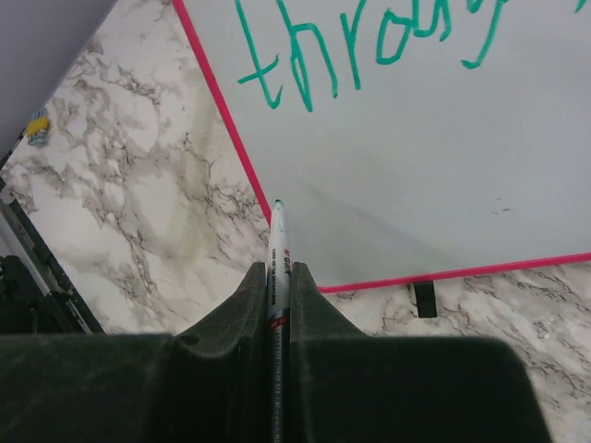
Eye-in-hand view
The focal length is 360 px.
Could you estimate how far the spot at (282, 20) is from the camera, in m? A rough figure will do.
Around 0.20 metres.
how far away is the spot at (566, 377) from the camera in this shot
Measure in m. A rough figure will do.
It's roughly 0.23 metres from the lens.
Give the range difference of the spot at (214, 163) relative to the spot at (452, 277). Measure in m. A rough figure will do.
0.12 metres more distance.
